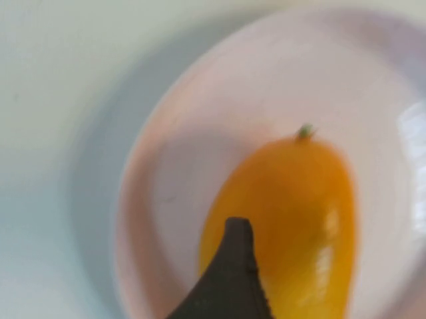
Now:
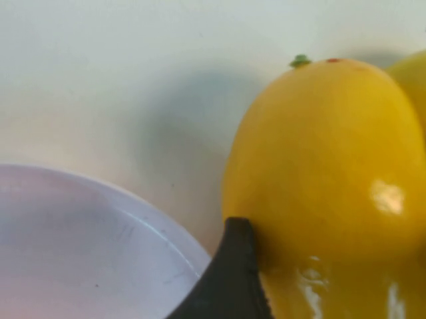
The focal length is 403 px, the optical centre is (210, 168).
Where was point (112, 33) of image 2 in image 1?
out of view
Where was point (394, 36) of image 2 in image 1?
out of view
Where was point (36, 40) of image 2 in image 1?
out of view
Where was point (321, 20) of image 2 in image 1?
out of view
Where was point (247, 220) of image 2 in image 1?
on the gripper
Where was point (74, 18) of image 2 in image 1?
out of view
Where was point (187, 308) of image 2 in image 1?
on the gripper
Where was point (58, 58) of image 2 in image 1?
out of view
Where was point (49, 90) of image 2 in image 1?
out of view
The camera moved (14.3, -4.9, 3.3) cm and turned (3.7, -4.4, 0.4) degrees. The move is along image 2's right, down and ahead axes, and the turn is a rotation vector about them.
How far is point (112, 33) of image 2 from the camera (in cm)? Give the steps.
Match in image 1: out of view, so can't triangulate
Depth by eye ≈ 15.7 cm
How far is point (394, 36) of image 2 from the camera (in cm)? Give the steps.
Match in image 1: out of view, so can't triangulate
Depth by eye ≈ 16.7 cm
